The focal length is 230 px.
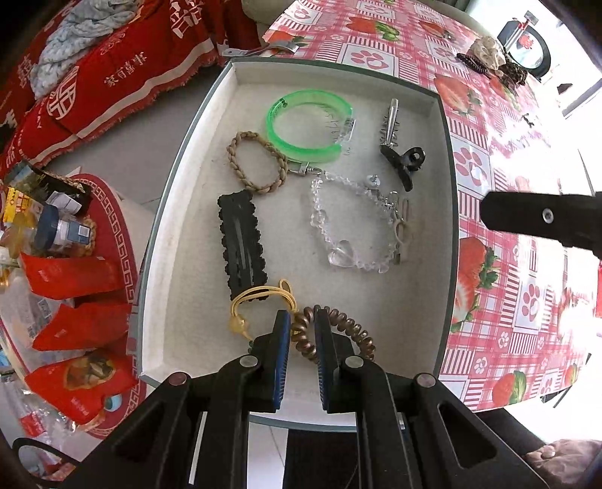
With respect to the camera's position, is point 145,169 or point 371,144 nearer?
point 371,144

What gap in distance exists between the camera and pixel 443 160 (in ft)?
0.52

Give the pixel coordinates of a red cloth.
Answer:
(113,75)

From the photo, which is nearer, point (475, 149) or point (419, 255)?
point (419, 255)

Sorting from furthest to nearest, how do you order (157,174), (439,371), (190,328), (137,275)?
(157,174), (137,275), (190,328), (439,371)

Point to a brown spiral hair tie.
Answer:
(339, 333)

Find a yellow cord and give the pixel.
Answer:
[263,297]

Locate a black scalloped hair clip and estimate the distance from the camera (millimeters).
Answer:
(243,245), 159 millimeters

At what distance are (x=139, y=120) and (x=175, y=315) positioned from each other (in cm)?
114.9

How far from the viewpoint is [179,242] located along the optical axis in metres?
0.16

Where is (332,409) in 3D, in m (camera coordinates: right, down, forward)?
(0.009, 0.050, 0.064)

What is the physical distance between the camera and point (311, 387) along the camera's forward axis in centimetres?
15.1

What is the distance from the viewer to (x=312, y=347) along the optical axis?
0.464ft

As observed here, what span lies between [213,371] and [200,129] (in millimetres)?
193

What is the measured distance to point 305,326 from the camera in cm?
14.7

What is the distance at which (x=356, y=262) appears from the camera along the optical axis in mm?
163

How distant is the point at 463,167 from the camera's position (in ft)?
0.60

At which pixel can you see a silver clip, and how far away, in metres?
[391,122], 0.174 metres

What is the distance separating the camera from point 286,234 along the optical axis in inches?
6.49

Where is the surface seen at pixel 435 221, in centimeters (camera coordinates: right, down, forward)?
(10.5, -2.8, 16.2)

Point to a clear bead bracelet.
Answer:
(350, 226)

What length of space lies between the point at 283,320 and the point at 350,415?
0.314 ft

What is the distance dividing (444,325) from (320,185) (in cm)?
13.6
